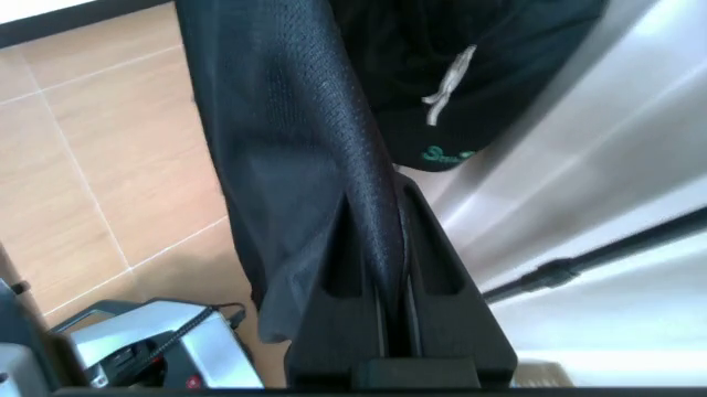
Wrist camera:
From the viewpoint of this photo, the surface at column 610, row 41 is 42 cm away.
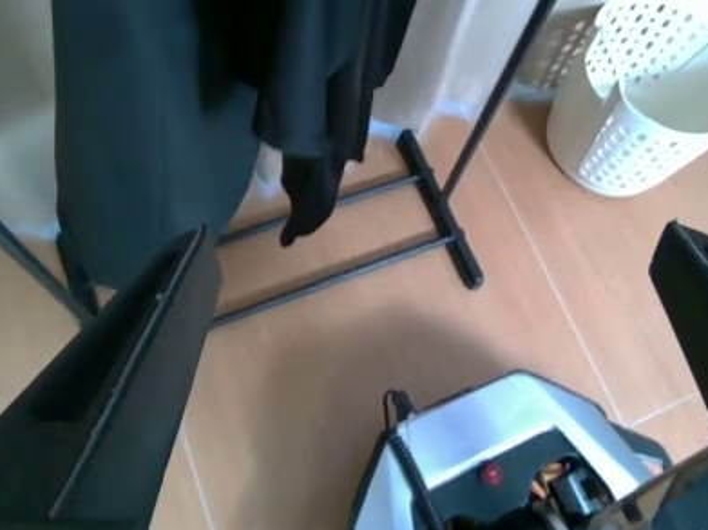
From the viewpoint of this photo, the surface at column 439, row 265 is 128 cm away.
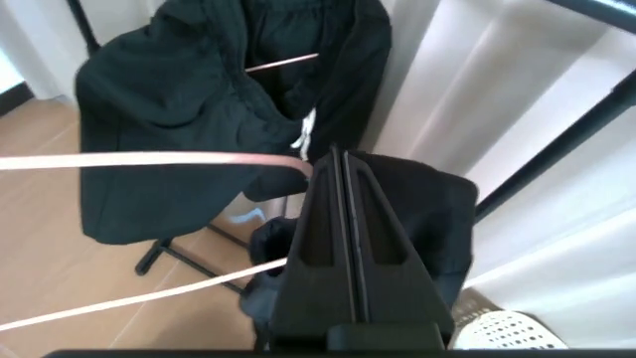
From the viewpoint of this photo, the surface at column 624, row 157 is 48 cm away.
